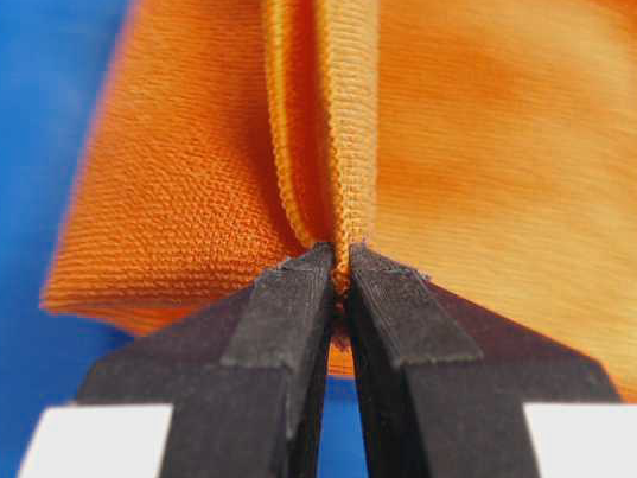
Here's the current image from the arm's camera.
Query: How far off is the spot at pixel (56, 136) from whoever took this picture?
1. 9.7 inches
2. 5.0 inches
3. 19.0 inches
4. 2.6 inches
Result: 1
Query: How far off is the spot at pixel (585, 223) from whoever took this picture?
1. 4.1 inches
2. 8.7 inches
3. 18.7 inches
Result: 2
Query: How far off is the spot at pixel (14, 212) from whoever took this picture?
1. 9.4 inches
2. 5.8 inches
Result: 1
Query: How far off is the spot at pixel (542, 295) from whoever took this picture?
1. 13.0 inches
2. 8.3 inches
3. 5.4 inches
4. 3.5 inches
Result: 2
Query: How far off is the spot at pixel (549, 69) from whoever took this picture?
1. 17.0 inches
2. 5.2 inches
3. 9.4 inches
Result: 3
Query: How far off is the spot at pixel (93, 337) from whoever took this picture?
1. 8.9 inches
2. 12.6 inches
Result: 1
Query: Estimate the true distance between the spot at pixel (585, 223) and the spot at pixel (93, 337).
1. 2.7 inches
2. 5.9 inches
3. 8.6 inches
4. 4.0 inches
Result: 2
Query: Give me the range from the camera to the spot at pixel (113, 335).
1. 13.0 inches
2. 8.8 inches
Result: 2
